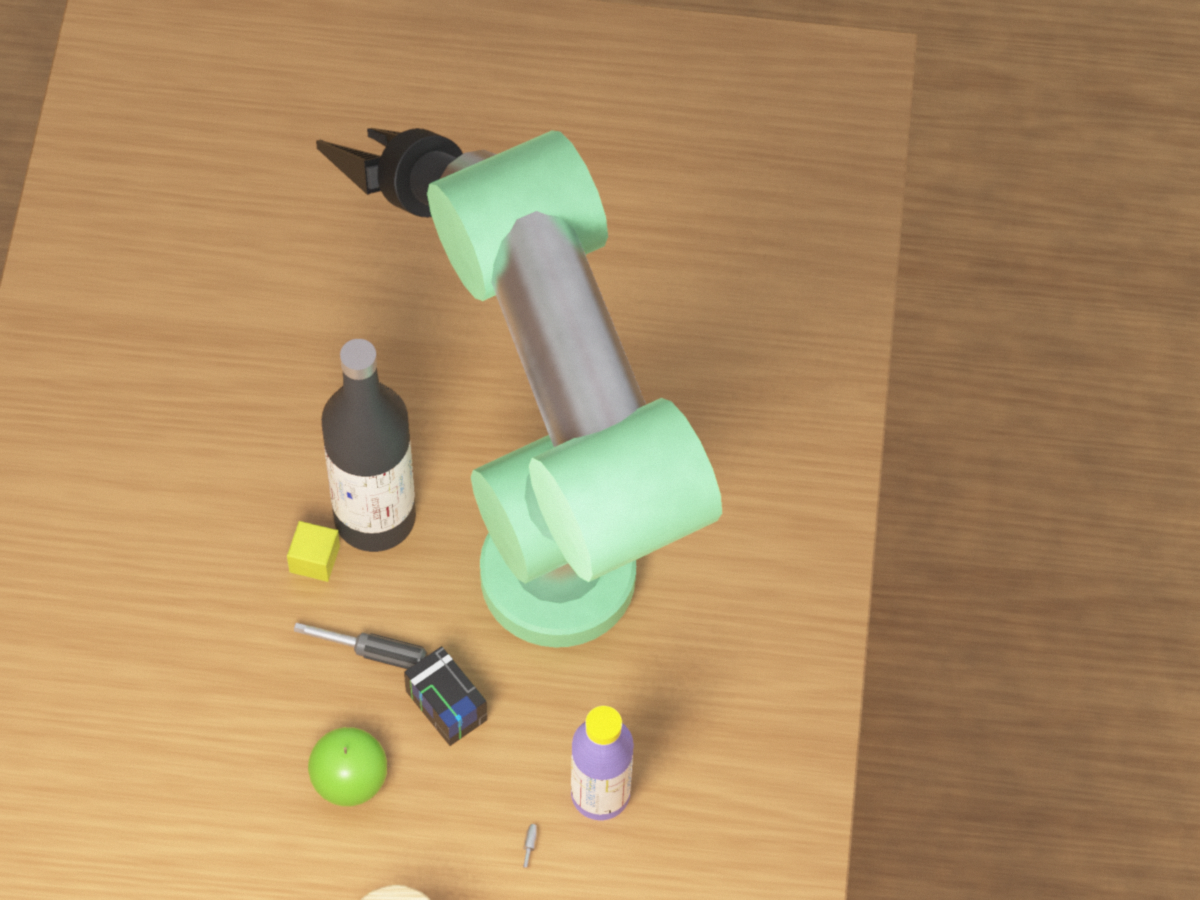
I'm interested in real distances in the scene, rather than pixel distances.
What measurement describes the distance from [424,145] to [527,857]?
2.071 feet

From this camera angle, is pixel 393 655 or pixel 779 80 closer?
pixel 393 655

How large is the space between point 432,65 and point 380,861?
2.760ft

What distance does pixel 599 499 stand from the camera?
2.452 metres

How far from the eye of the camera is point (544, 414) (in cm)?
255.0

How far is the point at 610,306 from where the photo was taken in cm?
302.1

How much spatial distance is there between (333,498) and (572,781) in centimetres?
34.1

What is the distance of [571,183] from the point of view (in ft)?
8.647

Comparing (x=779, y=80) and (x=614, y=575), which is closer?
(x=614, y=575)

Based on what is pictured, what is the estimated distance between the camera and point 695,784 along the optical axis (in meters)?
2.793

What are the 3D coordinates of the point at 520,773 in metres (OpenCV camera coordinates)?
(-0.071, 0.287, 2.795)

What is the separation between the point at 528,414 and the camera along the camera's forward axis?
296.4 centimetres

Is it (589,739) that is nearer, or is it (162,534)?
(589,739)

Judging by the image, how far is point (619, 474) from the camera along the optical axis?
2459 mm

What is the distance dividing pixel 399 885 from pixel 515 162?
24.06 inches

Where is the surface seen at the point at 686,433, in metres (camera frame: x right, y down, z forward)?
(0.068, -0.013, 2.477)

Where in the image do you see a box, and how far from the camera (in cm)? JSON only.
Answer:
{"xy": [445, 696], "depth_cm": 277.9}

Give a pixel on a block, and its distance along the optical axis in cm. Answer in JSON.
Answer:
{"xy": [313, 551], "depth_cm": 285.3}

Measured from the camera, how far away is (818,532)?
2.911m
